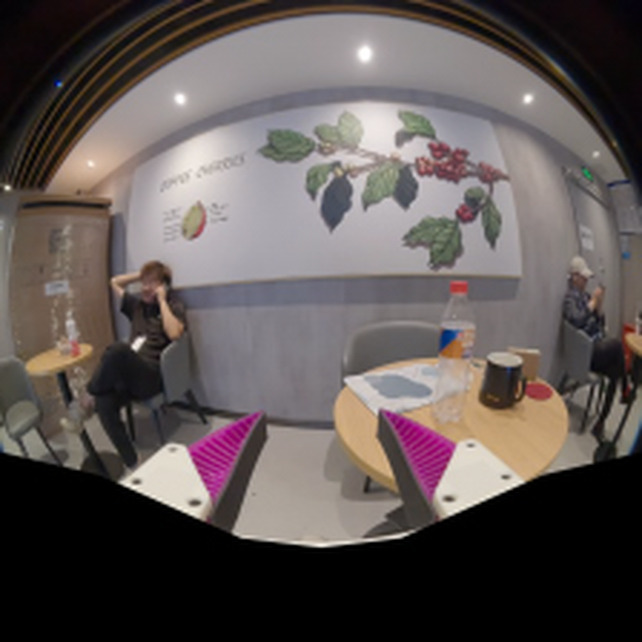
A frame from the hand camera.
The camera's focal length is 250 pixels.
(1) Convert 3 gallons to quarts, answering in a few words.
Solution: 12 quarts
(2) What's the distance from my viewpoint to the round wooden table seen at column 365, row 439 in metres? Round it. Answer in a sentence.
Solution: It's 0.4 m away.
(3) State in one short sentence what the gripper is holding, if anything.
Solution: The gripper isn't holding anything.
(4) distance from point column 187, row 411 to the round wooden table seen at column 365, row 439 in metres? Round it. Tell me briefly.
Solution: Close to 2.0 m.
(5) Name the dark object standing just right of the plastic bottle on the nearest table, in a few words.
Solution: A black mug
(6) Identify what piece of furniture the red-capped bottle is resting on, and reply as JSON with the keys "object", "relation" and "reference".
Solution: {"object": "red-capped bottle", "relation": "on", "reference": "round wooden table"}
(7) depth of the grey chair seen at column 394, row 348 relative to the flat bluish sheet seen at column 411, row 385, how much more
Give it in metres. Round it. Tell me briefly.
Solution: Around 0.7 m deeper.
